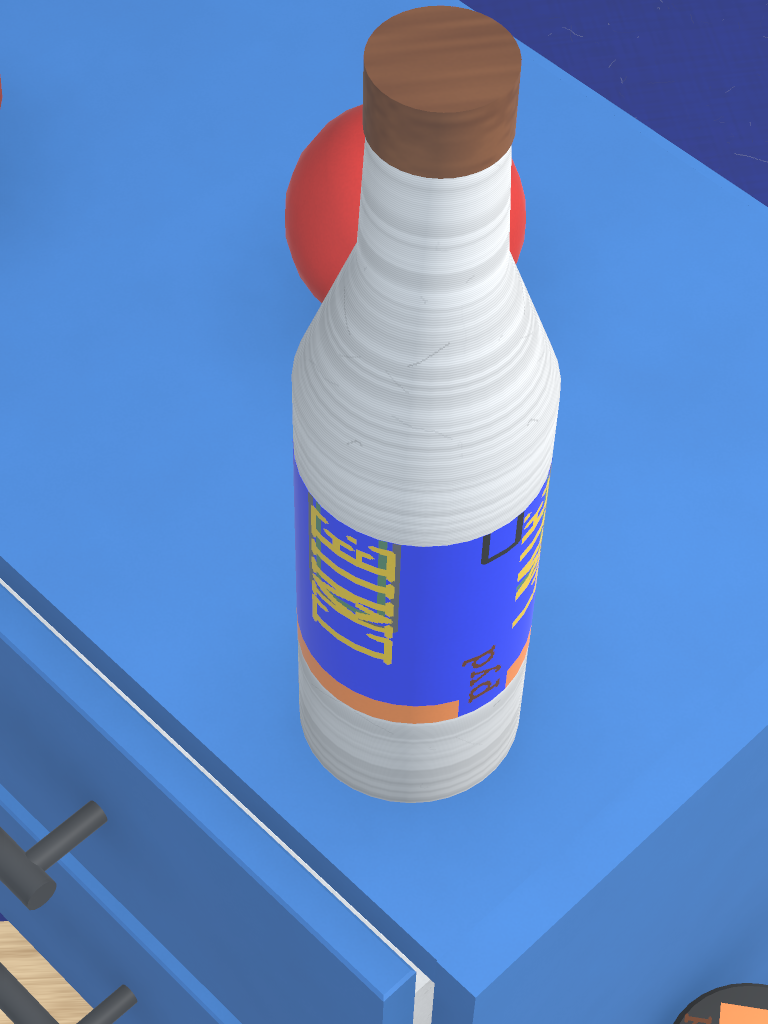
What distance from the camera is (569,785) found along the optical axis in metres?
0.593

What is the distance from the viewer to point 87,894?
732mm

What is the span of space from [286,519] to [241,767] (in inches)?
3.28

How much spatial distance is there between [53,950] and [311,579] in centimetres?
33.4

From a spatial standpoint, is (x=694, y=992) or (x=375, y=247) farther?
(x=694, y=992)

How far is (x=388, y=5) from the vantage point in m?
0.780

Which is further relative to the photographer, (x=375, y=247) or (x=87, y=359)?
(x=87, y=359)

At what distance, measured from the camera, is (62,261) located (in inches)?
27.70

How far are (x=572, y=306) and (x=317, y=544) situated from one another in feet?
0.679

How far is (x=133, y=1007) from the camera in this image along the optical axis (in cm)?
77.5

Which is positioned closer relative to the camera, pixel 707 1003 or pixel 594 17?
pixel 707 1003

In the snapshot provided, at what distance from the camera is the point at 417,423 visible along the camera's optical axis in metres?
0.470

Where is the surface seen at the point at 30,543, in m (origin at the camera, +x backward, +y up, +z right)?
(-0.637, -0.009, -0.101)

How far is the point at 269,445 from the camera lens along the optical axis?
660 mm

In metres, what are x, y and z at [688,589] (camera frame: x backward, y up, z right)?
(-0.632, -0.022, 0.086)

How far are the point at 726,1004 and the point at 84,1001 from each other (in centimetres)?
25.2

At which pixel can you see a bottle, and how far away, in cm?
(423,431), 47.1 cm

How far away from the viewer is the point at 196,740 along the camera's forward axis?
1.972ft
